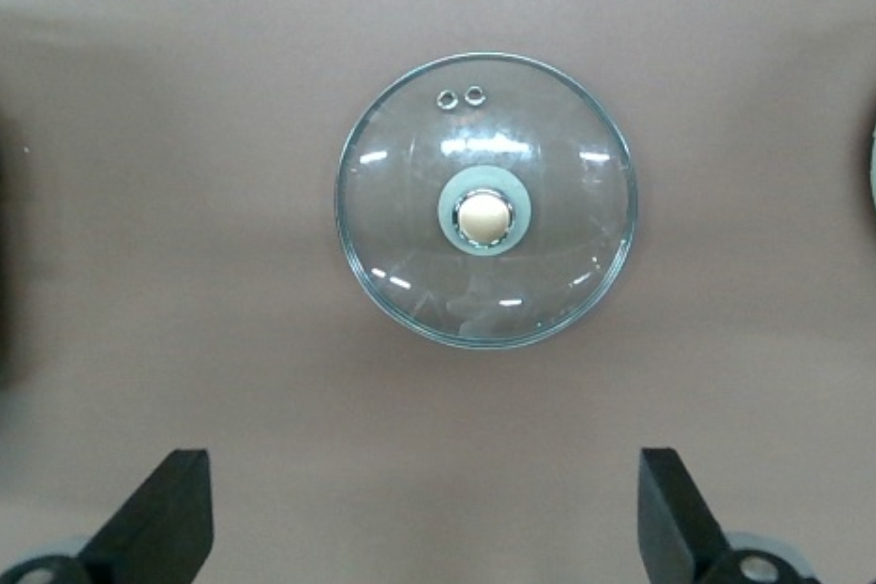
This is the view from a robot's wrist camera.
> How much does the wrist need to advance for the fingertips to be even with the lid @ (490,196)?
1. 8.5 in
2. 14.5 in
2.
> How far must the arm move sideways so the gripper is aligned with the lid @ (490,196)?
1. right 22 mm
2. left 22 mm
1.
